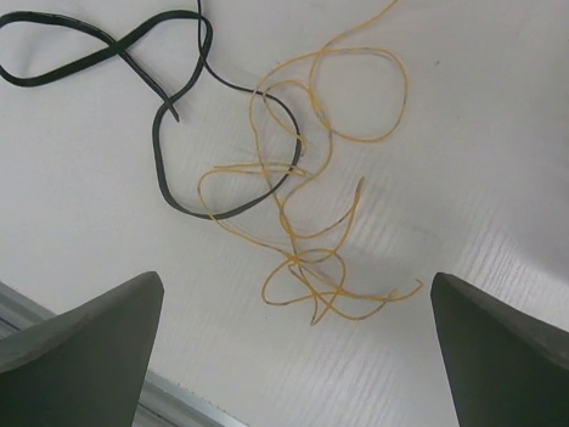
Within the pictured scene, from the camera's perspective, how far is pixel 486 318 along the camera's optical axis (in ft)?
0.343

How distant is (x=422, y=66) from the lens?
0.938ft

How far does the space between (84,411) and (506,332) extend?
0.089 m

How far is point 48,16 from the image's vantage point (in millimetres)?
346

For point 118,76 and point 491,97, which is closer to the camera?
point 491,97

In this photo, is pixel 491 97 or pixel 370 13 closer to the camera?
pixel 491 97

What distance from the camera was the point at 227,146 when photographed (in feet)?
1.034

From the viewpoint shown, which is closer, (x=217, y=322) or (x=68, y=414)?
(x=68, y=414)

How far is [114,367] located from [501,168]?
0.782 feet

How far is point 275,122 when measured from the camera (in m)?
0.308

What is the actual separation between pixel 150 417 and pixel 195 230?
0.135 metres

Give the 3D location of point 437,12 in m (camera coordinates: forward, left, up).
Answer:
(0.285, -0.091, 0.120)

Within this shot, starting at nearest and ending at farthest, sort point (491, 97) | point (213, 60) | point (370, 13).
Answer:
point (491, 97), point (370, 13), point (213, 60)

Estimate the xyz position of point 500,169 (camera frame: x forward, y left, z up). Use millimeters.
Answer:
(272, -125, 25)

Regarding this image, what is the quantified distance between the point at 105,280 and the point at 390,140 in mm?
217

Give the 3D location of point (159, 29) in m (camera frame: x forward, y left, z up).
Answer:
(0.331, 0.085, 0.126)

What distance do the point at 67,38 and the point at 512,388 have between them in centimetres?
36.6

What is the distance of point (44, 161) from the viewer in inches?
13.86

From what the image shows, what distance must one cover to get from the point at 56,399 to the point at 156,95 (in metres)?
0.273

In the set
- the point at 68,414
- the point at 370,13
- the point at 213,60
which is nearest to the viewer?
the point at 68,414

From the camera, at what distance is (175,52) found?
328 millimetres

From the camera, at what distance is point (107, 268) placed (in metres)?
0.336

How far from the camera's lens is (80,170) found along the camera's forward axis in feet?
1.128
